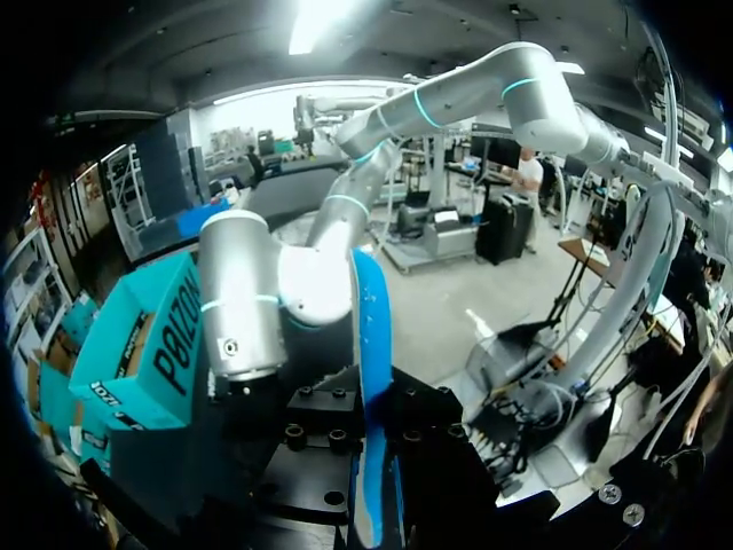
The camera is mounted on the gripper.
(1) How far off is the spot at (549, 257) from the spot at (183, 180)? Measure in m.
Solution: 3.53 metres
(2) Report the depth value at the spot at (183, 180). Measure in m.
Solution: 1.21 metres
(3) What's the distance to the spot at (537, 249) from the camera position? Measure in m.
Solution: 2.36 metres
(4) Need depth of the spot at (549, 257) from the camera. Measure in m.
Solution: 2.24 metres
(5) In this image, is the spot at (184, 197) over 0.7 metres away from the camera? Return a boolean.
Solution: true
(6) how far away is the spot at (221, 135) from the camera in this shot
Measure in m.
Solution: 3.01 metres
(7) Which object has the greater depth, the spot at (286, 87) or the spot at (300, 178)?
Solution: the spot at (286, 87)
